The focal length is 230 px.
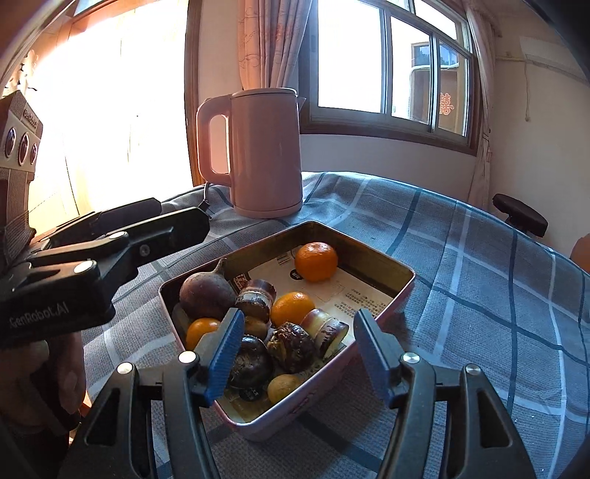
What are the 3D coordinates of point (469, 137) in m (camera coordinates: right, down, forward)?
(1.641, -1.110, 1.471)

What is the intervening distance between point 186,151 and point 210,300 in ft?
3.42

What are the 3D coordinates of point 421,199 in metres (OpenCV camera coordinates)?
(0.225, -0.099, 0.360)

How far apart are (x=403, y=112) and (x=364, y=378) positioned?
66.96 inches

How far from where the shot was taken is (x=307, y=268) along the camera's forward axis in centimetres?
24.5

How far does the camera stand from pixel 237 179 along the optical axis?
1.245 feet

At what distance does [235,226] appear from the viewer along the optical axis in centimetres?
36.3

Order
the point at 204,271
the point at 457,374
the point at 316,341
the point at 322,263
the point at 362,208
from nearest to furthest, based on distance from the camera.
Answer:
the point at 457,374 → the point at 316,341 → the point at 204,271 → the point at 322,263 → the point at 362,208

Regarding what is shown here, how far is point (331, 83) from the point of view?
3.298ft

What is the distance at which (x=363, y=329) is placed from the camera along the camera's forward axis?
10.1cm

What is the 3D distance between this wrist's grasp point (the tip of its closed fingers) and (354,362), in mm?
73

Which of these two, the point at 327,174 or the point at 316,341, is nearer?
the point at 316,341

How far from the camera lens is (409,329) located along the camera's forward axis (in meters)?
0.20

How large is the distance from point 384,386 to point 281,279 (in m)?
0.20

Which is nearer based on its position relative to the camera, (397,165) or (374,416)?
(374,416)

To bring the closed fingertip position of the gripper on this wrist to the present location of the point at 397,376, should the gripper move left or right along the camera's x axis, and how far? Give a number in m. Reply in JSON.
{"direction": "right", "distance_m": 0.035}

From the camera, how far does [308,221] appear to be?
28.0cm

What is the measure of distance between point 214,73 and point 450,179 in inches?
76.45

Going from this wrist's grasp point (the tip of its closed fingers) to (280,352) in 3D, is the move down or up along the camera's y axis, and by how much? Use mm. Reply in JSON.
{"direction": "down", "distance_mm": 34}

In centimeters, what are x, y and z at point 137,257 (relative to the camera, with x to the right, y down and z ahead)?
(-6.5, 0.1, 7.5)

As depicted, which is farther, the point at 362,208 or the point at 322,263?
the point at 362,208

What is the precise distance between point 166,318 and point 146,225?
0.16 meters

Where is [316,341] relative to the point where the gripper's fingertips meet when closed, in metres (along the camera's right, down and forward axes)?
(0.013, 0.028, 0.030)

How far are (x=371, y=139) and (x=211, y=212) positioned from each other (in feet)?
3.75

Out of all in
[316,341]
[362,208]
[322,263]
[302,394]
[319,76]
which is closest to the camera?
[302,394]

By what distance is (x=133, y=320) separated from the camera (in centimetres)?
19.2

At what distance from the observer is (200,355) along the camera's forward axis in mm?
78
